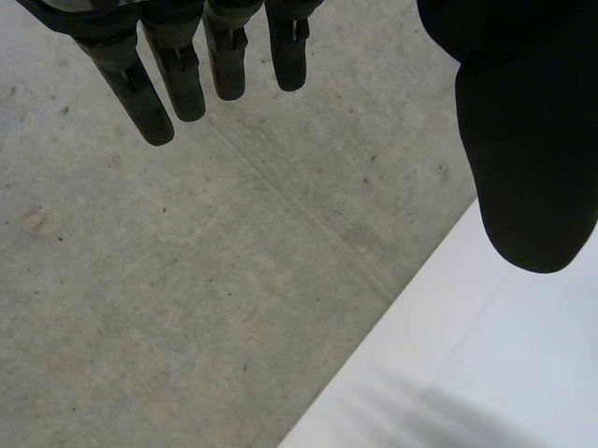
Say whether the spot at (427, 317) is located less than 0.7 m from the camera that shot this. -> Yes
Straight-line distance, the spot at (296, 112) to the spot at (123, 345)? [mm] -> Approx. 375 mm
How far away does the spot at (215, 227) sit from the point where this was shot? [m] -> Approx. 0.471 m
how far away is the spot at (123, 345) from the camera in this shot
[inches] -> Approx. 16.8 in
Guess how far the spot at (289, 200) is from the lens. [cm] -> Approx. 50.4 cm
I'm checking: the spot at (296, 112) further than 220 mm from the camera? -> Yes
